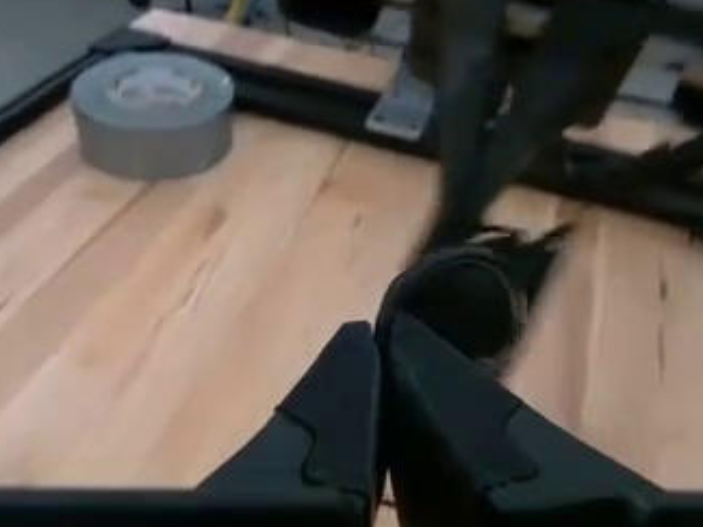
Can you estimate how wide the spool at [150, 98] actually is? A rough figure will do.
12 cm
